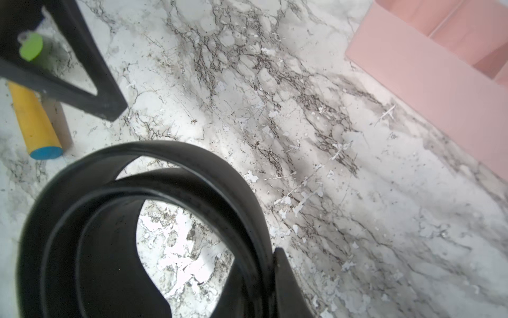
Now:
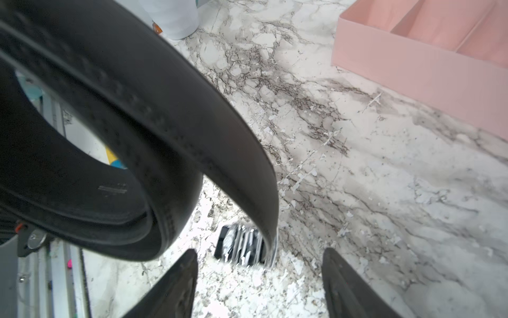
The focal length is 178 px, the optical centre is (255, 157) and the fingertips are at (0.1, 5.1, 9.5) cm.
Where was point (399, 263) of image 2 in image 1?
[399, 300]
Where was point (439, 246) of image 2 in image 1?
[436, 283]
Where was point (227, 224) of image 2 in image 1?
[213, 251]
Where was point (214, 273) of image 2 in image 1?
[195, 313]
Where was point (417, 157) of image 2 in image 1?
[424, 186]
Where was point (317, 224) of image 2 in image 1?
[321, 255]
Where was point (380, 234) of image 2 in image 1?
[384, 269]
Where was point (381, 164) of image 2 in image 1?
[390, 189]
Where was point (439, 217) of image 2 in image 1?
[438, 253]
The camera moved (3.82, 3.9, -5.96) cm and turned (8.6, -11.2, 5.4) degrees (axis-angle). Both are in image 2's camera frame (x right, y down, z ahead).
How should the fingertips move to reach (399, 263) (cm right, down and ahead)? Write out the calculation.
Match in image 1: (399, 300)
Lens distortion: small
Without the rotation = (399, 300) rotated by (-8.6, 11.2, -5.4) degrees = (526, 374)
Disparity in x = 526 − 399 = 127 px
Pixels from centre = 526 − 255 = 271 px
Depth = (focal length × move right − pixels from centre × move ahead) ÷ disparity = (178 × 3.82 − 271 × (-5.96)) ÷ 127 = (679.96 − (-1615.16)) ÷ 127 = 2295.12 ÷ 127 = 18.1 cm
Right of the camera ≈ 14.7 cm
Down from the camera ≈ 10.0 cm
Offset = (right, down, depth) − fingertips = (14.7, 10.0, 18.1) − (0.1, 5.1, 9.5) = (14.6, 4.9, 8.6) cm
Between the fingers? no
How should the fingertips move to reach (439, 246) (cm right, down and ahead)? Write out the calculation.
Match in image 1: (436, 283)
Lens distortion: small
Without the rotation = (436, 283) rotated by (-8.6, 11.2, -5.4) degrees = (587, 350)
Disparity in x = 587 − 439 = 148 px
Pixels from centre = 587 − 255 = 332 px
Depth = (focal length × move right − pixels from centre × move ahead) ÷ disparity = (178 × 3.82 − 332 × (-5.96)) ÷ 148 = (679.96 − (-1978.72)) ÷ 148 = 2658.68 ÷ 148 = 18.0 cm
Right of the camera ≈ 18.7 cm
Down from the camera ≈ 8.4 cm
Offset = (right, down, depth) − fingertips = (18.7, 8.4, 18.0) − (0.1, 5.1, 9.5) = (18.6, 3.3, 8.5) cm
Between the fingers? no
